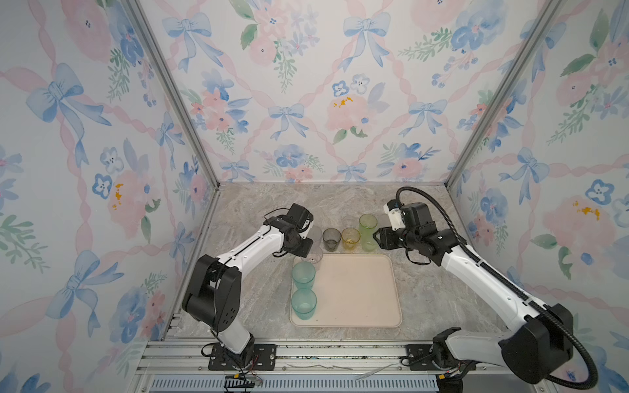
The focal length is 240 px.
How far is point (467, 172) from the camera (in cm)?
114.8
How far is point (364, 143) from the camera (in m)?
1.11
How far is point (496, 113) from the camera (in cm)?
96.1
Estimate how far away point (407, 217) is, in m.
0.65
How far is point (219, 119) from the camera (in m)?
1.01
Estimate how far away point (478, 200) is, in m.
1.07
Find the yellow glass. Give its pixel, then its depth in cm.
(350, 238), 101.4 cm
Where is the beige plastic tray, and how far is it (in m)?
(352, 291), 0.903 m
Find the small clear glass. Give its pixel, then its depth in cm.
(350, 221), 107.7 cm
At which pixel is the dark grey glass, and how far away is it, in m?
(332, 236), 1.016 m
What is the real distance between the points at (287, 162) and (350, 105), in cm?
39.8
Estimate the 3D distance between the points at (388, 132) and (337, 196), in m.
0.37
